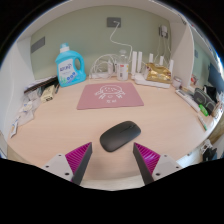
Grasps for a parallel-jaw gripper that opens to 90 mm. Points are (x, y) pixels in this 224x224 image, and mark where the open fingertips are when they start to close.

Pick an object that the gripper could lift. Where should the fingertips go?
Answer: [[111, 126], [129, 147]]

